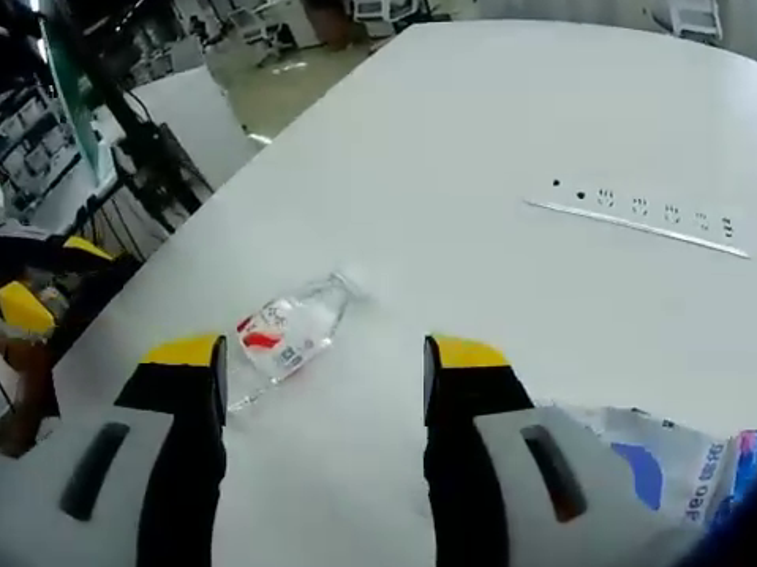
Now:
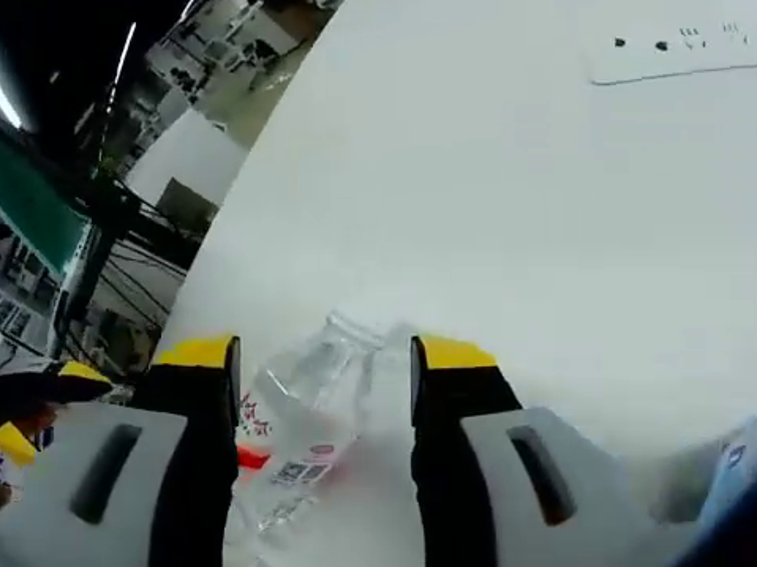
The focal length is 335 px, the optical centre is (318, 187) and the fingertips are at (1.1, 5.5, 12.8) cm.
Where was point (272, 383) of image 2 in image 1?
[292, 298]
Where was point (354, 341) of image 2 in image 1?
[345, 291]
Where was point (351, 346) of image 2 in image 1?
[345, 290]
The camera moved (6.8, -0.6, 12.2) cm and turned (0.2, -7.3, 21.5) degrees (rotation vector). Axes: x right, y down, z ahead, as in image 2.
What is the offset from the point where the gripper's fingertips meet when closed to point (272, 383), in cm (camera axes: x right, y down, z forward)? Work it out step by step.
In image 1: (292, 298)
Lens distortion: too large to triangulate
Depth ≈ 13.9 cm
Right of the camera ≈ -2.2 cm
Down from the camera ≈ 9.4 cm
From the fingertips = (right, down, depth) - fingertips = (-2.2, 9.4, 13.9) - (1.1, 5.5, 12.8) = (-3.3, 3.9, 1.1) cm
Between the fingers? no
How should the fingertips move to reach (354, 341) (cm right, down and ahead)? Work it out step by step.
In image 1: (345, 291)
Lens distortion: too large to triangulate
Depth ≈ 13.9 cm
Right of the camera ≈ 1.6 cm
Down from the camera ≈ 7.0 cm
From the fingertips = (right, down, depth) - fingertips = (1.6, 7.0, 13.9) - (1.1, 5.5, 12.8) = (0.5, 1.5, 1.1) cm
Between the fingers? maybe
